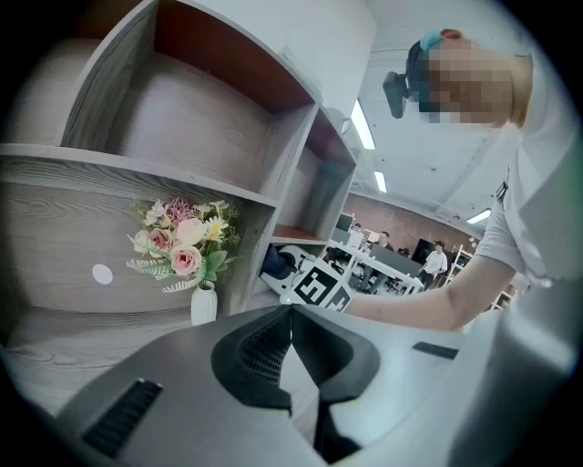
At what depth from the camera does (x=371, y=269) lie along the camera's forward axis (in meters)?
2.391

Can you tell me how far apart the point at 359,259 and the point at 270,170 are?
2814 mm

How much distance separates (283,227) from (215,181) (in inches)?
10.89

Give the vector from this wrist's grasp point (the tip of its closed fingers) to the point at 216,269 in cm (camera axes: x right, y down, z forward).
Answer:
(-13.5, 0.7, 10.7)

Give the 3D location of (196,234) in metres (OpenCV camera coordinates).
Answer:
(-0.121, 0.000, 0.158)

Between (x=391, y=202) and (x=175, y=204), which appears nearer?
(x=175, y=204)

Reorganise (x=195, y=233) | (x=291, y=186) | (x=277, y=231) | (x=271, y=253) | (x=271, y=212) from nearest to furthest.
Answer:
(x=195, y=233) < (x=271, y=212) < (x=271, y=253) < (x=277, y=231) < (x=291, y=186)

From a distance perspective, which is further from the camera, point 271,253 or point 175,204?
point 271,253

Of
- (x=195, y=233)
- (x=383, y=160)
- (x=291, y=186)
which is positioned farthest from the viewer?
(x=383, y=160)

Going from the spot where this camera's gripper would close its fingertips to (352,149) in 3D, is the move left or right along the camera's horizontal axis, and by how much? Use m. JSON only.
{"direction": "right", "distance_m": 0.200}

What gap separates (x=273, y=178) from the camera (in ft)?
0.814

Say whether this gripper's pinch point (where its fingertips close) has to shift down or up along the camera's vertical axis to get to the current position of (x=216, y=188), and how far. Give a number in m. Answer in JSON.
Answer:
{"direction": "up", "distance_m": 0.110}

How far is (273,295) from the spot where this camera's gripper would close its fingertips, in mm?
441

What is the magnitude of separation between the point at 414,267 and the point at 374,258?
0.647 m

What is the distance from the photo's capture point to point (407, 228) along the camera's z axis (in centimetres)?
336.7

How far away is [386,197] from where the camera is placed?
12.234ft

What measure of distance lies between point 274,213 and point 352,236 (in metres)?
2.404

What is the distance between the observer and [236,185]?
0.953ft

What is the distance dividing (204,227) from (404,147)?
3.139m

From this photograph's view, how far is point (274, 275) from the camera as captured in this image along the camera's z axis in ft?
0.899

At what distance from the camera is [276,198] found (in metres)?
0.237

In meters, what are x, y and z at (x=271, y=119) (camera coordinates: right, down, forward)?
(-0.043, -0.276, 0.272)

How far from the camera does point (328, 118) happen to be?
0.225 m

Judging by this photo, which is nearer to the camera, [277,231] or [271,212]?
[271,212]

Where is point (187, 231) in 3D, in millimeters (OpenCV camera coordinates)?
(-130, -4, 150)

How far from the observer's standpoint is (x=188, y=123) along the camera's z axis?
173 mm

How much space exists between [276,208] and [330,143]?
0.830 feet
